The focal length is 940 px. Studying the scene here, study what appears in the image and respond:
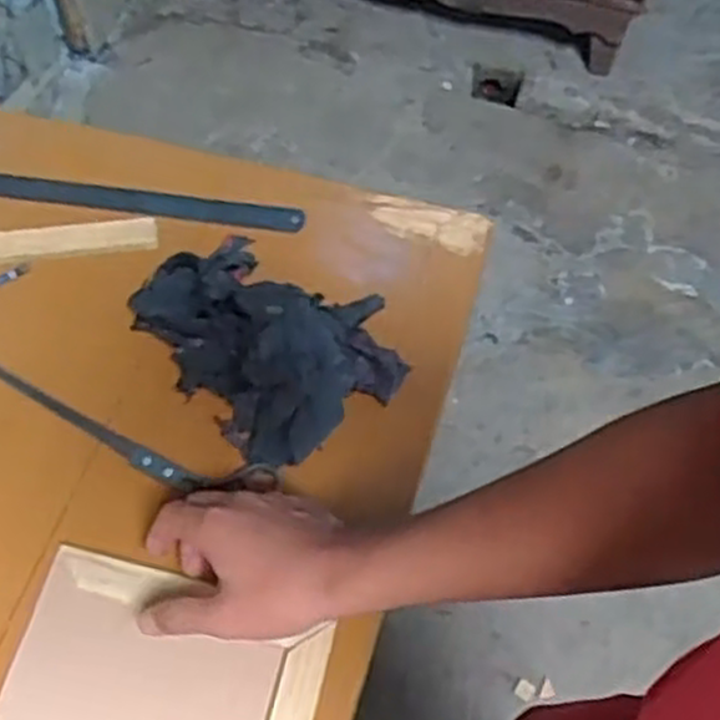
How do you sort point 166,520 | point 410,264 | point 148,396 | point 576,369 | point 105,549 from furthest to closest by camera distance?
point 576,369
point 410,264
point 148,396
point 105,549
point 166,520

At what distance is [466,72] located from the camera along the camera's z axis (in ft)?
7.162

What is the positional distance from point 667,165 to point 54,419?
162.5 centimetres

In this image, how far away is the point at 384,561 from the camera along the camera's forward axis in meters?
0.513

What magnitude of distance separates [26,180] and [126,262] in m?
0.145

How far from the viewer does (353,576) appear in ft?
1.709

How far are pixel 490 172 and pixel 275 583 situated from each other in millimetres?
1527

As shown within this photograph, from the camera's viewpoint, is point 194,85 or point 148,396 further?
point 194,85

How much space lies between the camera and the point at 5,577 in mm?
659

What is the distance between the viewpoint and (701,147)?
2.053 m

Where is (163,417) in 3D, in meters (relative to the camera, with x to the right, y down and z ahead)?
(-0.158, 0.047, 0.749)

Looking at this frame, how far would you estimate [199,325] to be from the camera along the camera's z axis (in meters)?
0.743

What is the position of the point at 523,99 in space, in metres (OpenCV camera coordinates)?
(0.358, -0.571, 2.142)

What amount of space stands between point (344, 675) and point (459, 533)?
0.624 ft

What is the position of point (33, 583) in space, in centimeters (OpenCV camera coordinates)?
(-23.7, 16.2, 66.0)

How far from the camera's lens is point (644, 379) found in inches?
67.97

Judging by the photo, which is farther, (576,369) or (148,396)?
(576,369)

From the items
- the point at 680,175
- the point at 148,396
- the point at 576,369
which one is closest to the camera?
the point at 148,396

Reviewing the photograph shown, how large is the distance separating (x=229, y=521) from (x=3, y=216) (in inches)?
16.81

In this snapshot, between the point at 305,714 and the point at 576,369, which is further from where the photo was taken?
the point at 576,369

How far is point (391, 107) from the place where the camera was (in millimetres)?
2020

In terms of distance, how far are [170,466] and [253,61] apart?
1.556 metres

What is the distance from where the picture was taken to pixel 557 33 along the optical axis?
2115 mm
